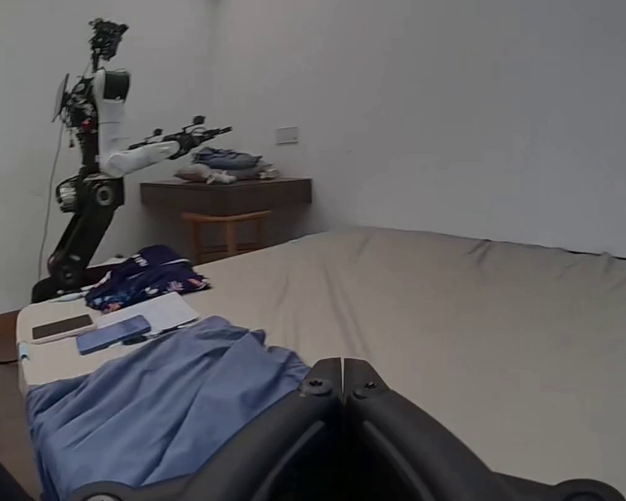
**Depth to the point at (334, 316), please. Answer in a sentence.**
I'd estimate 73.8 centimeters.

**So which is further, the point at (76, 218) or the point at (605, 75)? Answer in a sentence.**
The point at (76, 218) is more distant.

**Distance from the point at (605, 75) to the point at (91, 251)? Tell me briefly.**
Roughly 214.3 centimeters in a straight line.

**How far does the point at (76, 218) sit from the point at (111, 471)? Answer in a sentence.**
It's about 133.9 centimeters.

